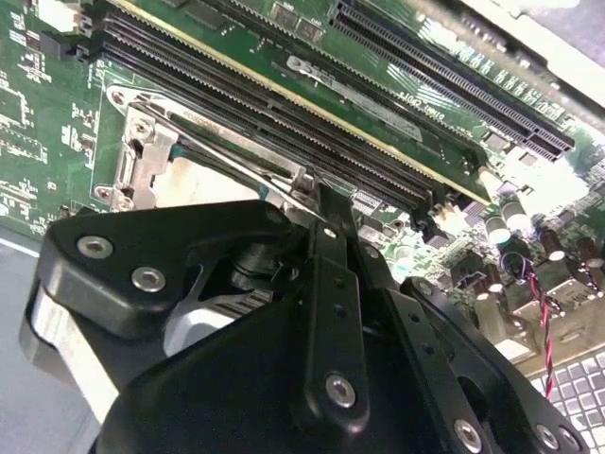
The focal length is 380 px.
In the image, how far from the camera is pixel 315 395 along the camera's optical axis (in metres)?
0.061

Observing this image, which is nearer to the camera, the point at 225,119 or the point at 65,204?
the point at 225,119

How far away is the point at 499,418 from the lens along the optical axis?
0.087 m

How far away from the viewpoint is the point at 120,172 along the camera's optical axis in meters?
0.164

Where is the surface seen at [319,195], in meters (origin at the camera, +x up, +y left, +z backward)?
(0.011, -0.007, -0.149)

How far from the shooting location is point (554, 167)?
14.0 centimetres

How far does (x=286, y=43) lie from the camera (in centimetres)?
11.7

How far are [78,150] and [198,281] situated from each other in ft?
0.364

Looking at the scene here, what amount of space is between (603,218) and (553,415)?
104 mm

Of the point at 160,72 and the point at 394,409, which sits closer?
the point at 394,409

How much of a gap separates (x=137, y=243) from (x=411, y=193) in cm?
11.1

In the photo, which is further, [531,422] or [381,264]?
[381,264]

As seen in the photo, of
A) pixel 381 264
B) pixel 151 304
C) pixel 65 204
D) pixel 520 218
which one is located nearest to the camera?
pixel 151 304

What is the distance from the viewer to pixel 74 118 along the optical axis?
0.155 m

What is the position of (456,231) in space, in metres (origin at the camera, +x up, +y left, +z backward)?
(-0.003, -0.059, -0.143)

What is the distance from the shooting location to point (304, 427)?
62mm

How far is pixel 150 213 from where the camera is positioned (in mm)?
89

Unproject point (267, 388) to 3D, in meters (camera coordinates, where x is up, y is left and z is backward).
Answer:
(-0.029, 0.006, -0.067)

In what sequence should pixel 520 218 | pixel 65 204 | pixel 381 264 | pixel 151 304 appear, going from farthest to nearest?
1. pixel 65 204
2. pixel 520 218
3. pixel 381 264
4. pixel 151 304

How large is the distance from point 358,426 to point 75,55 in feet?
0.447

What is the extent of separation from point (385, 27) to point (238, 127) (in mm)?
64

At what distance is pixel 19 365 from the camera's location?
0.178 meters

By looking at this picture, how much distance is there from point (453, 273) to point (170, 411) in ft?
0.502
